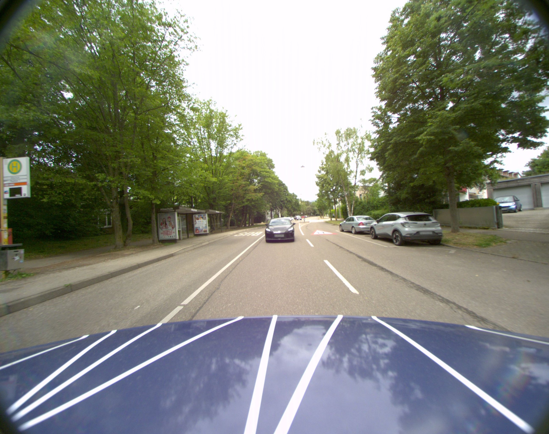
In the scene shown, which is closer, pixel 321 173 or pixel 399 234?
pixel 399 234

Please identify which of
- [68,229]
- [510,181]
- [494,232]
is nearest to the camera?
[494,232]

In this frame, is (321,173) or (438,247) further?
(321,173)

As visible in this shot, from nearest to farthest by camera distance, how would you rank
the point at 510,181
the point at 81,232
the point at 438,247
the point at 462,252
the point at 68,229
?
the point at 462,252
the point at 438,247
the point at 68,229
the point at 81,232
the point at 510,181

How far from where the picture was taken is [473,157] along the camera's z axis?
695 cm

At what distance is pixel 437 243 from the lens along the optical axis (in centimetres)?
811

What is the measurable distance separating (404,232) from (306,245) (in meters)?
4.74

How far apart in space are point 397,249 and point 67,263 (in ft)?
49.3

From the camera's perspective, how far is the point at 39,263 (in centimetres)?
883

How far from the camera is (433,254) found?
770cm

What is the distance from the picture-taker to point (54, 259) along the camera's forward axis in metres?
9.71

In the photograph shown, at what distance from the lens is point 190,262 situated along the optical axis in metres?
7.72

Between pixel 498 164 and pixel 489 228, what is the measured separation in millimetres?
4649

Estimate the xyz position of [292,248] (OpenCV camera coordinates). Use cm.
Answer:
(89, 155, 1032)

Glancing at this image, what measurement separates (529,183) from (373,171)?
13.1m

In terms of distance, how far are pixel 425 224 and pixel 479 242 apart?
2466 millimetres

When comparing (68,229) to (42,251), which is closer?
(42,251)

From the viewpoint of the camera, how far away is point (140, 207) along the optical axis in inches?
782

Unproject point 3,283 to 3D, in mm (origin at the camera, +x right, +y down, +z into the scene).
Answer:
(-7610, 1804, 5395)

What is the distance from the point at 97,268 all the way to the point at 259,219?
200ft

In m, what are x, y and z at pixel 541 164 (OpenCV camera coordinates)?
(30.61, -6.26, 22.15)

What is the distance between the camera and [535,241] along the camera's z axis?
27.0 ft

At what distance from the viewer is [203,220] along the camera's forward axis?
18404mm
